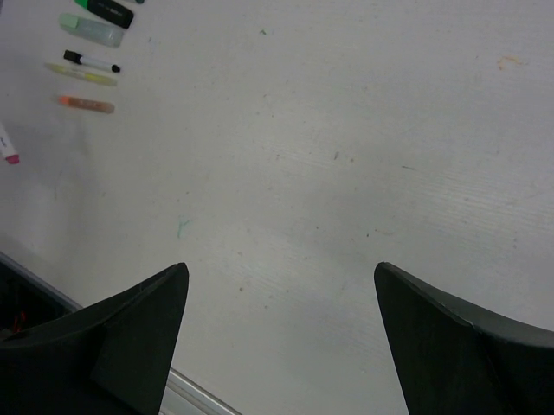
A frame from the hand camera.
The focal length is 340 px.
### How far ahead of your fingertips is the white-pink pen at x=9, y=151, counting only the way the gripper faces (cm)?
~19.9 centimetres

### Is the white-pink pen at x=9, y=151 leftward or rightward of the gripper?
left

